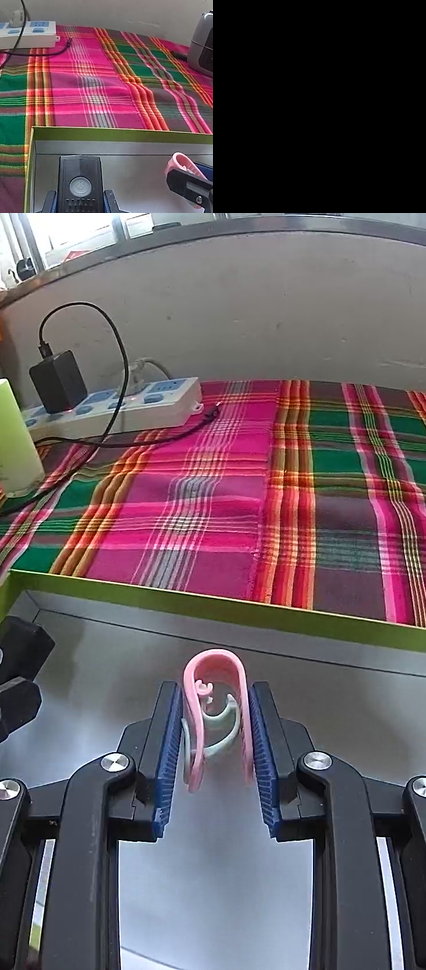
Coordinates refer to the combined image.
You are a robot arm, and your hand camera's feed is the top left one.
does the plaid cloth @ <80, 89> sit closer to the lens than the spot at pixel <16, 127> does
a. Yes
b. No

b.

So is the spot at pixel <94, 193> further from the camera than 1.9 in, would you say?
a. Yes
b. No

a.

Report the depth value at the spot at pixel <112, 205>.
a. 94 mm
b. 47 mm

a.

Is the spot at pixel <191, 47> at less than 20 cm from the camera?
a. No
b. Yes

a.

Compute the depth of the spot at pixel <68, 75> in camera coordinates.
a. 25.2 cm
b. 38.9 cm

a.

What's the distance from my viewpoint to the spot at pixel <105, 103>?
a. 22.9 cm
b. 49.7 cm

a.

